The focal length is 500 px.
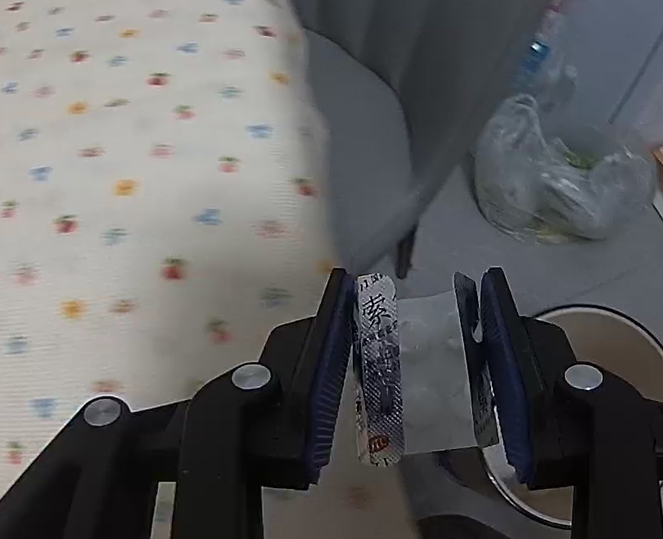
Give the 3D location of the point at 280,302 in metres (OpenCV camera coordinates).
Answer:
(-0.016, 0.010, 0.154)

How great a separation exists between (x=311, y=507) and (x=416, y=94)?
48.9 cm

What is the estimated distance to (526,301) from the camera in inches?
37.17

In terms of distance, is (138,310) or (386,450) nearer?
(386,450)

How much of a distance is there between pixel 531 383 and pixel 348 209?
446mm

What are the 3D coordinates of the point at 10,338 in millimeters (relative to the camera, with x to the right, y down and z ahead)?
(-106, 29, 142)

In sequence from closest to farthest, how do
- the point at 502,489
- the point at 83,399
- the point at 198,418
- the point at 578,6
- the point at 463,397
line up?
the point at 198,418, the point at 463,397, the point at 83,399, the point at 502,489, the point at 578,6

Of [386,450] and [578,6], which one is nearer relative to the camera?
[386,450]

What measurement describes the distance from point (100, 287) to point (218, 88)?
0.09m

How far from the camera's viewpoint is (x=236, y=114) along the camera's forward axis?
0.604 feet

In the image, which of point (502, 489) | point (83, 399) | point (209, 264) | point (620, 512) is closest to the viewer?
point (620, 512)

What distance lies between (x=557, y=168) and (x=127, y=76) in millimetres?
843

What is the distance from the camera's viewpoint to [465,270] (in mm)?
974

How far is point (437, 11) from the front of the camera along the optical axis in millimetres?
462

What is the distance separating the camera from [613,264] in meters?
0.97

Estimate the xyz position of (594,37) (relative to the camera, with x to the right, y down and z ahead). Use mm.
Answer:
(548, -472, 866)

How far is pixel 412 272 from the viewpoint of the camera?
969mm

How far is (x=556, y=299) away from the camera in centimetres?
94.4

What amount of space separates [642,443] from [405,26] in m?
0.56

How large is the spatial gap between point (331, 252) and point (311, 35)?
55.2 centimetres

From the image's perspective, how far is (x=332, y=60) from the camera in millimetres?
612

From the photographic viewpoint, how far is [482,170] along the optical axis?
3.083ft

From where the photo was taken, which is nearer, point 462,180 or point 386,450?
point 386,450
